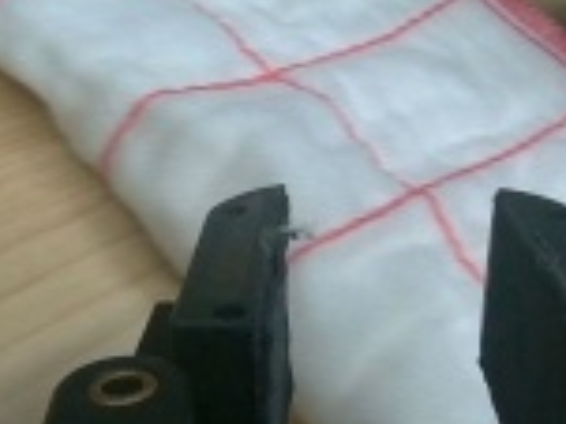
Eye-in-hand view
Could you figure out which of the cloth at (346, 65) and the surface at (440, 335) is farther away?
Answer:
the cloth at (346, 65)
What distance separates the surface at (118, 88) from the camera?
Answer:
15.8 cm
At what distance from the camera does the surface at (365, 253) appear?
Answer:
14.6 cm
Measure the surface at (118, 88) to the cloth at (346, 65), straight line.
Answer:
5.7 cm
Which is closer to where the photo was taken from, the surface at (196, 407) or the surface at (417, 181)?
Answer:
the surface at (196, 407)
Estimate how far the surface at (196, 407) lies from the surface at (46, 155) in the physical scene.
Answer:
10.5 cm
How far from the camera would you say the surface at (496, 178) is?
Answer:
17.7 cm
